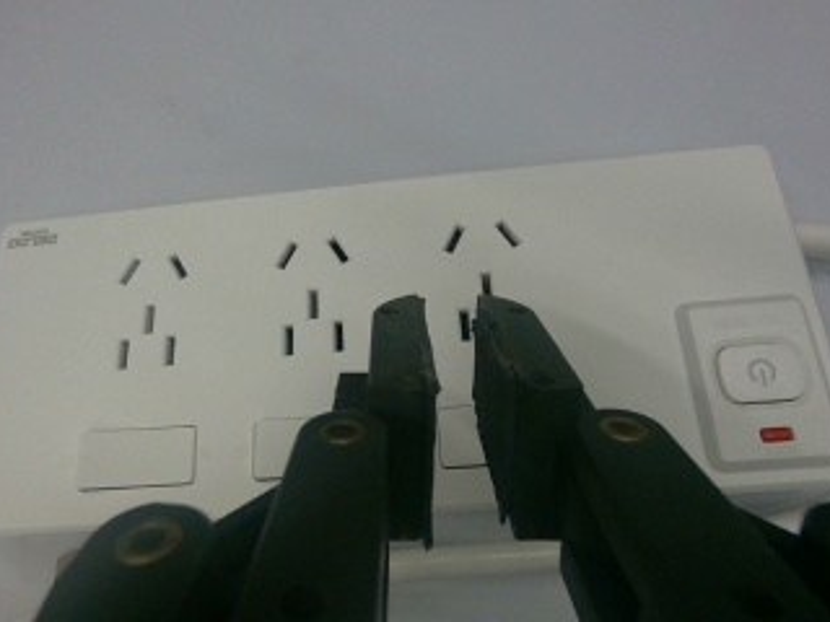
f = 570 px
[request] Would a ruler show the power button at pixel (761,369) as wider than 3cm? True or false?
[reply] False
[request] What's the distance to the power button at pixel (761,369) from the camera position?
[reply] Maybe 12.5cm.
